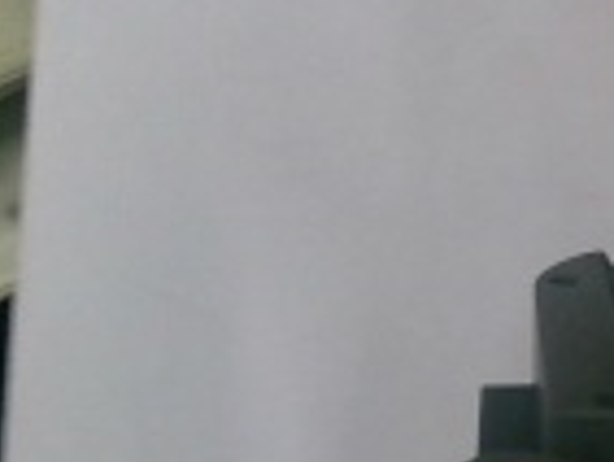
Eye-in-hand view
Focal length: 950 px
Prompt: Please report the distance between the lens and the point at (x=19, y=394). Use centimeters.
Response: 15.0

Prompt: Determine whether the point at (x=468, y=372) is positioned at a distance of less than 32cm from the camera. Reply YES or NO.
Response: YES.

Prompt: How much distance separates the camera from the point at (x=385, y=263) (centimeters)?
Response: 14.6

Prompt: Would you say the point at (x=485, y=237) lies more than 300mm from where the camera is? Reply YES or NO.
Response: NO.

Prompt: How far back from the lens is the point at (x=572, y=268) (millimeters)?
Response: 108

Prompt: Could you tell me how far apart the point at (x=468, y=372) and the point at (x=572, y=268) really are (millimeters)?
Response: 31

